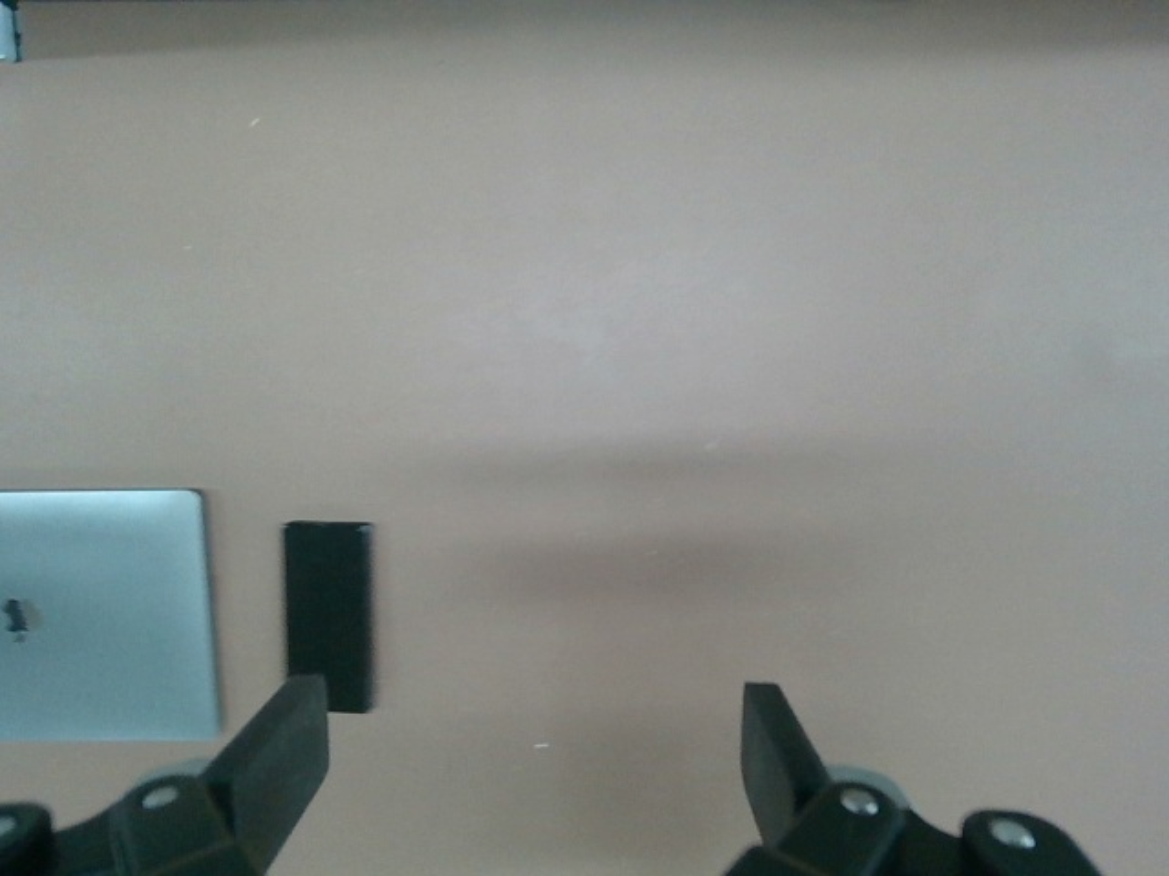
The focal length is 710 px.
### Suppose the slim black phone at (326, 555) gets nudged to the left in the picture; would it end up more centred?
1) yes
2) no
2

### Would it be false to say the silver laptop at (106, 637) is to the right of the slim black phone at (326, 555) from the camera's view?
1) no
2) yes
2

